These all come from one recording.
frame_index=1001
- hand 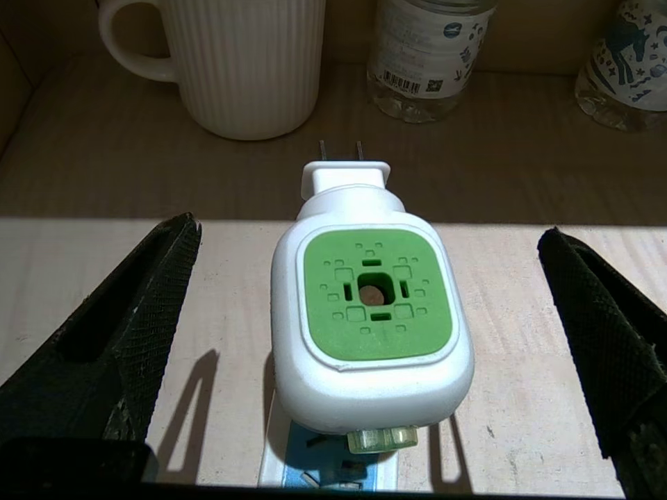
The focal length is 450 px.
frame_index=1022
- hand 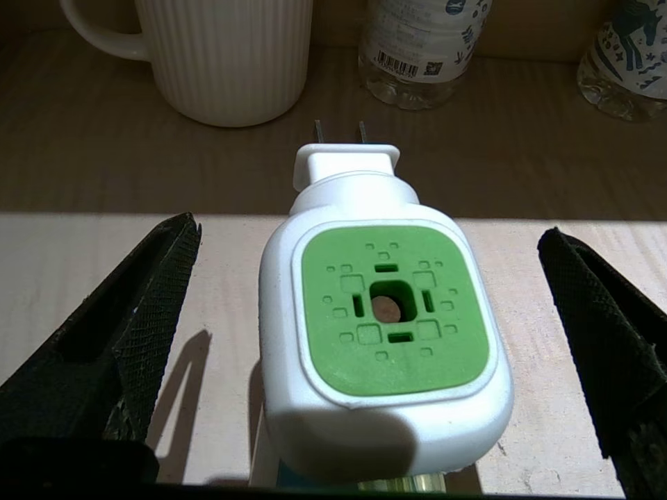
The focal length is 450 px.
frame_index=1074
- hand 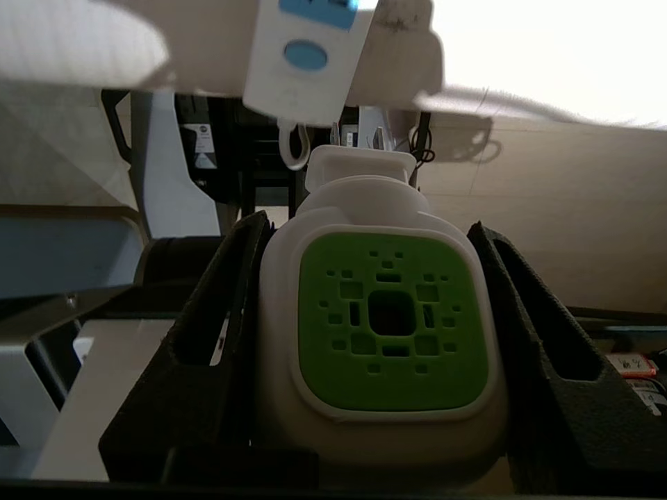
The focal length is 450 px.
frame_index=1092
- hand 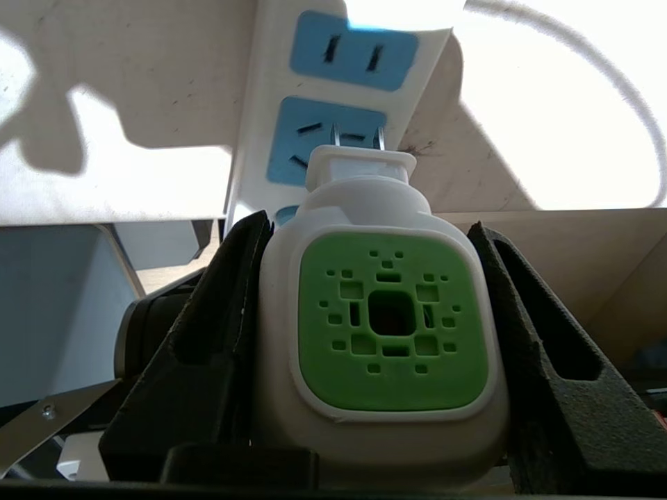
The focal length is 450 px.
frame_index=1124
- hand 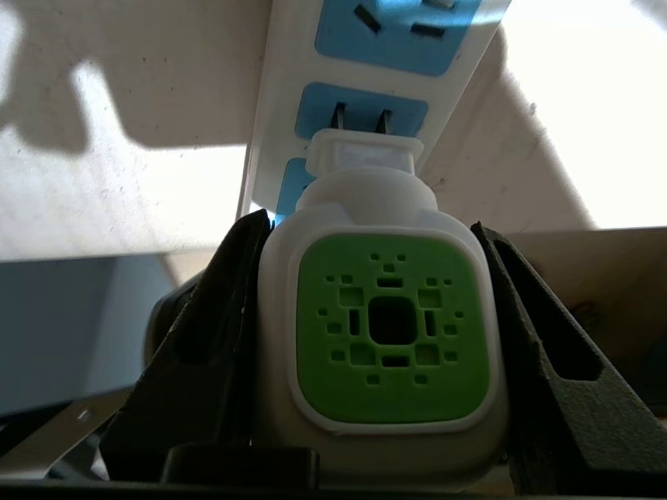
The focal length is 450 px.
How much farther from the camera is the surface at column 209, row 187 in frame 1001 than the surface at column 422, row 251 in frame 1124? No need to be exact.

192 mm

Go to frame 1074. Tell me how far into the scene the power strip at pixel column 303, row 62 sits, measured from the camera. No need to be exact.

253 mm

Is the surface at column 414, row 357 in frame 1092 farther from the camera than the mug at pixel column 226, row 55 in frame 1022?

no

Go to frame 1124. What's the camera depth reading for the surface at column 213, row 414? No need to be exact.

65 mm

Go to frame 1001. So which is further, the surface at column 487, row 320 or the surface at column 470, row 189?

the surface at column 470, row 189

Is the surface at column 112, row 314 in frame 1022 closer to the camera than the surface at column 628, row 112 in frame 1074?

yes

